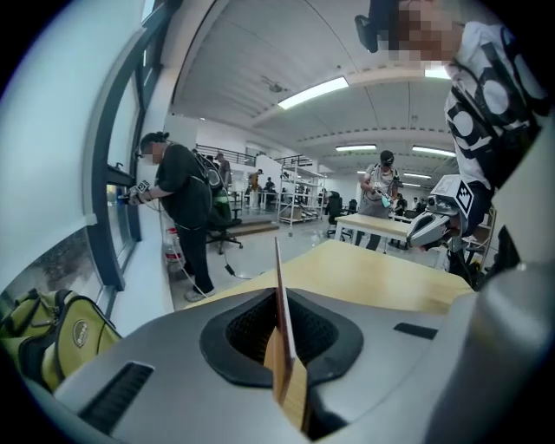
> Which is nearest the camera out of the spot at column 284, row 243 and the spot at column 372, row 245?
spot at column 372, row 245
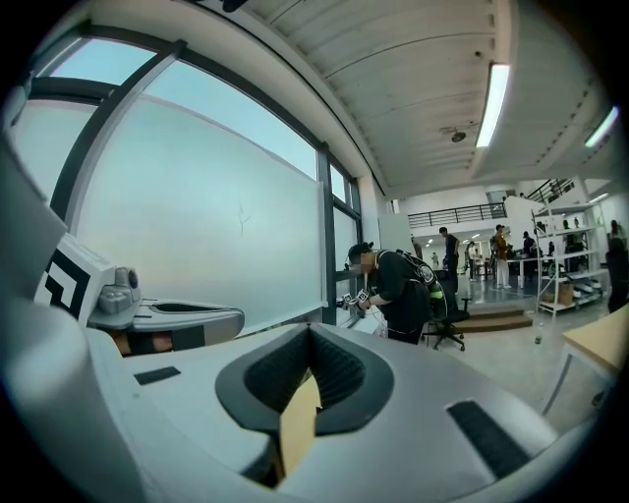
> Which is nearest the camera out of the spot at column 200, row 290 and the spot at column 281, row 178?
spot at column 200, row 290
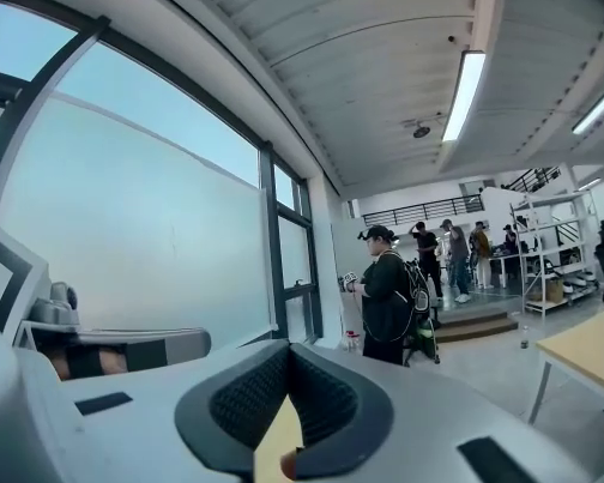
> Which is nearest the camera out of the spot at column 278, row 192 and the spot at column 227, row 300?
spot at column 227, row 300
